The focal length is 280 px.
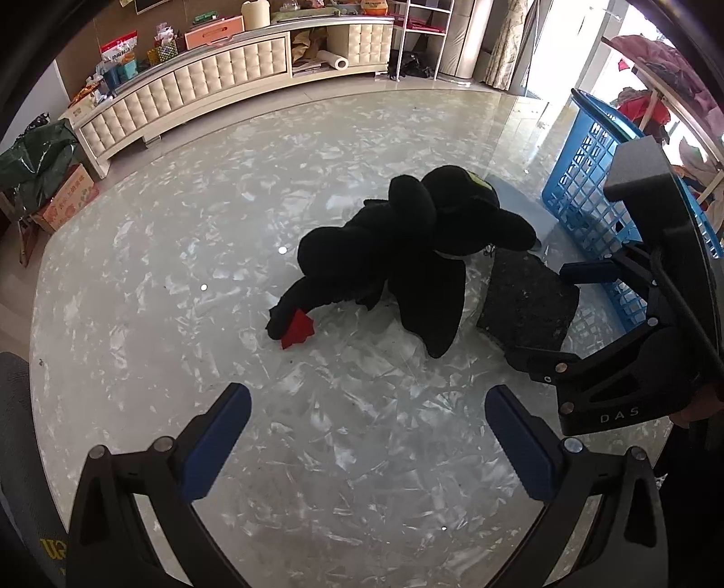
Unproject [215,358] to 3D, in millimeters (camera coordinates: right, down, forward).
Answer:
(-94, 34, 154)

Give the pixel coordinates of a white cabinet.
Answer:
(202, 86)

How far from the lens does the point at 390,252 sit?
139mm

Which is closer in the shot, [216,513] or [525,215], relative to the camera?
[216,513]

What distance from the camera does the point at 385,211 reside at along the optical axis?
0.128m

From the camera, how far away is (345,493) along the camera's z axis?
12.8 centimetres

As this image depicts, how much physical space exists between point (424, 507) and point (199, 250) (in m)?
0.235

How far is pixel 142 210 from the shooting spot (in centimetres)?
19.9

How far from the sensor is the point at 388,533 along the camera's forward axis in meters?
0.118

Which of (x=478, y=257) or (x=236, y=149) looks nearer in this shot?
(x=478, y=257)

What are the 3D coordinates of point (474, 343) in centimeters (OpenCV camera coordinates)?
(7.1, 2.6, 17.1)

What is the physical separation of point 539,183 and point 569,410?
0.862 feet

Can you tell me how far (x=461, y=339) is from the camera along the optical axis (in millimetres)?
171

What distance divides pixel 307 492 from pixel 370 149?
28.8 centimetres

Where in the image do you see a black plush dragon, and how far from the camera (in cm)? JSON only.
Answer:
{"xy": [407, 252], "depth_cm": 14.2}

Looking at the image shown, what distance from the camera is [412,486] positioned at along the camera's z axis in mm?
132

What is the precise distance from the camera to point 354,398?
0.152m

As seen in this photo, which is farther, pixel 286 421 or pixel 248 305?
pixel 248 305

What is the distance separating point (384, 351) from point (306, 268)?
0.226ft
